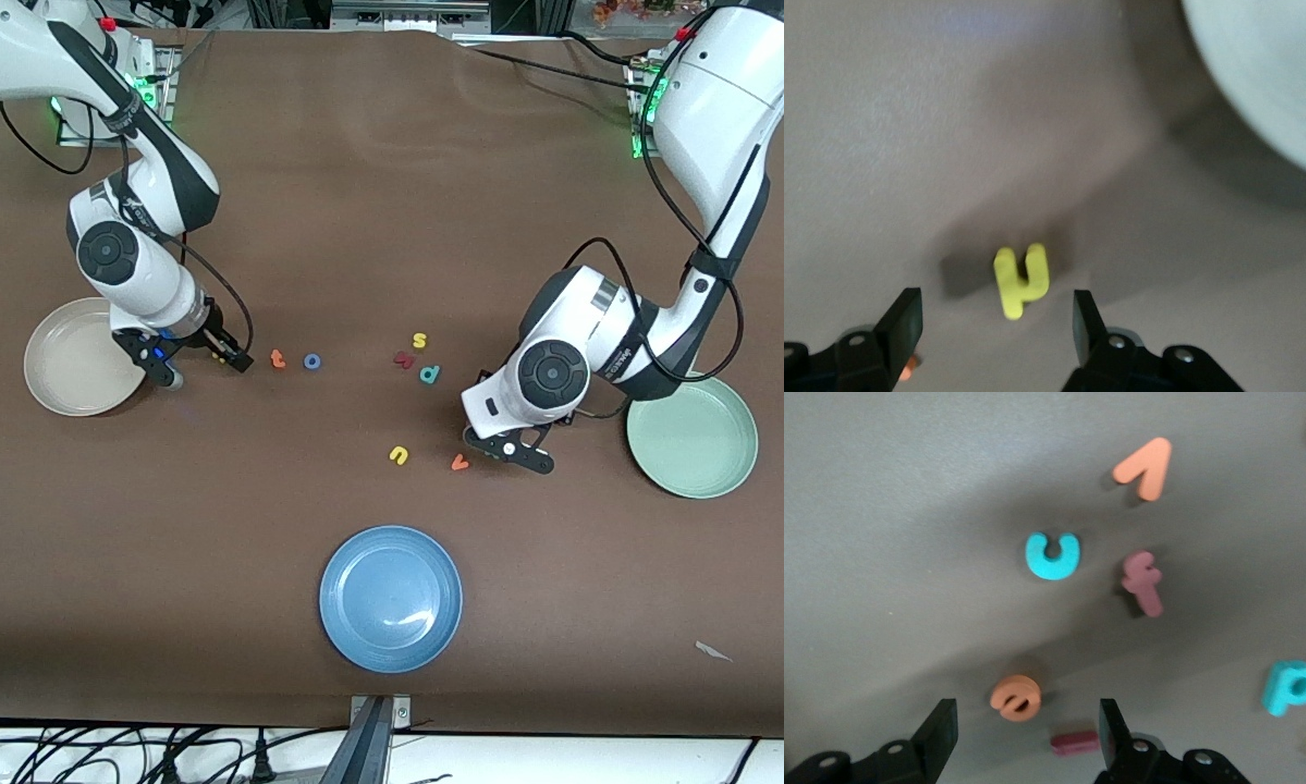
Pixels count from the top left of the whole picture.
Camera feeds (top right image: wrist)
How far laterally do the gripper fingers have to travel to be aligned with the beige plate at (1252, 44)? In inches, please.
Approximately 3.7 in to the right.
